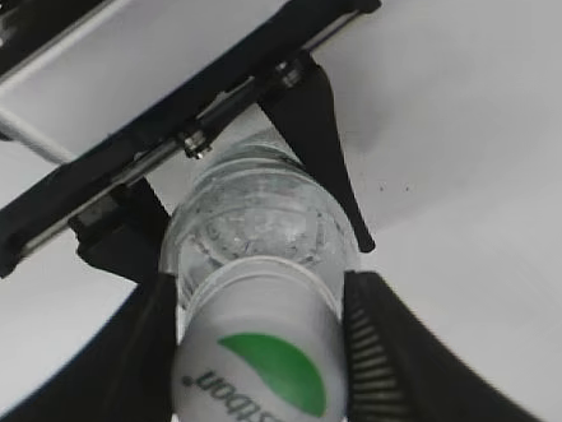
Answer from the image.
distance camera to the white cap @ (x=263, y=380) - 100 millimeters
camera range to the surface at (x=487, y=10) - 272 millimeters
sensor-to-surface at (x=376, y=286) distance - 110 millimeters
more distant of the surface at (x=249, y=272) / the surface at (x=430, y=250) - The surface at (x=430, y=250)
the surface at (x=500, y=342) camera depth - 299 millimeters
